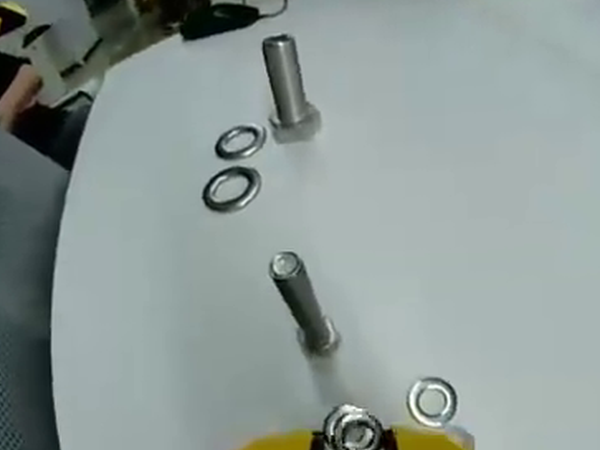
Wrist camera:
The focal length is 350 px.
Measured in 3D, the distance from the table at pixel <580, 209> to the upright stud at pixel <283, 86> is 188mm.
For pixel <101, 121> versus the table at pixel <580, 209>, closer to the camera is the table at pixel <580, 209>.
Measured in 3D, the distance from pixel <126, 172> to pixel <458, 80> is 270mm.
The estimated depth of pixel <136, 161> from the camera is 253mm.
